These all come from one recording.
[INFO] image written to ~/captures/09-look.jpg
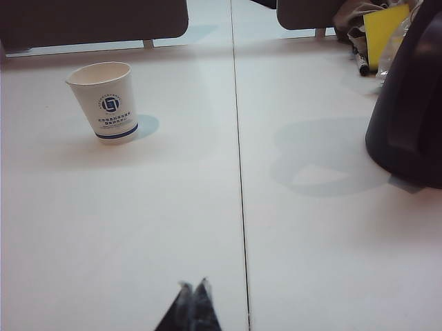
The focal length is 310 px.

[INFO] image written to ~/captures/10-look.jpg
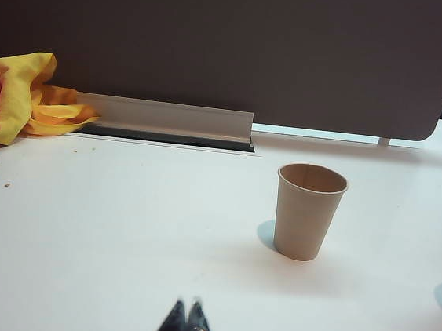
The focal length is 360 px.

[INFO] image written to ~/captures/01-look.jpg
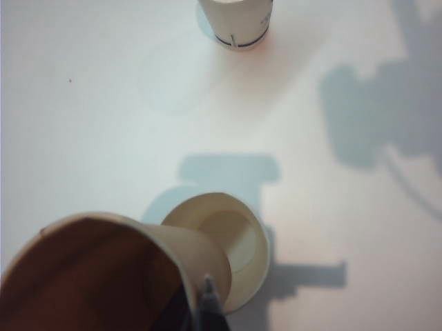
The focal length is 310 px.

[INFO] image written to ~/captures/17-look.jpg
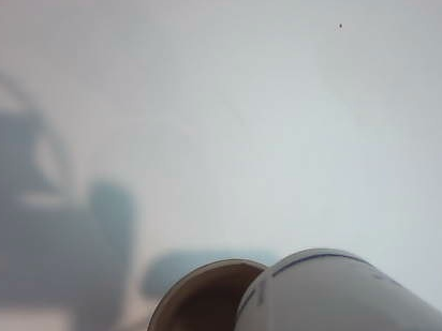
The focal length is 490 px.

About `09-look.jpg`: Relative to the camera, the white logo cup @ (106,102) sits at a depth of 35.8cm.
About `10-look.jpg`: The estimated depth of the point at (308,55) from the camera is 72.4cm.
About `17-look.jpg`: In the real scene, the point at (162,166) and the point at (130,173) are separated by 2.1cm, point to point.
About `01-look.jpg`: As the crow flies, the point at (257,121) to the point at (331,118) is 6.5cm.
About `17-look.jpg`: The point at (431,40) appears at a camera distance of 38.3cm.
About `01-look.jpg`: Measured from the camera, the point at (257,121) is 28.4cm away.
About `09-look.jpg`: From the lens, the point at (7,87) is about 59.3cm away.
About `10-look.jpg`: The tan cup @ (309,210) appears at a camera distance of 36.1cm.
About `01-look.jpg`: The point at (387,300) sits 24.5cm from the camera.
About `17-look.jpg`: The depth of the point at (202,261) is 31.3cm.
